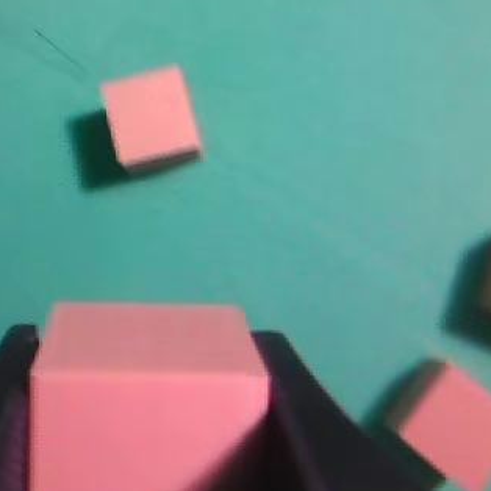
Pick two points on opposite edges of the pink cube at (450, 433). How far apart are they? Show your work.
True span ≈ 3.0 cm
Endpoints: (429, 462), (484, 388)
Span in the image = √((484 − 429)² + (462 − 388)²) = 92 px
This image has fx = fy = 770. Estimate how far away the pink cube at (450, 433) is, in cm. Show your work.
Distance = focal length × true span / span in the image = 770 × 3.0 / 92 = 25.1 cm
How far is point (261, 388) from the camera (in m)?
0.10
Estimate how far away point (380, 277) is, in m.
0.29
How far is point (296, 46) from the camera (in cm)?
30.7
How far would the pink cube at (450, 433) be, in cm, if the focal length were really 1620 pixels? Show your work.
Distance = focal length × true span / span in the image = 1620 × 3.0 / 92 = 52.8 cm
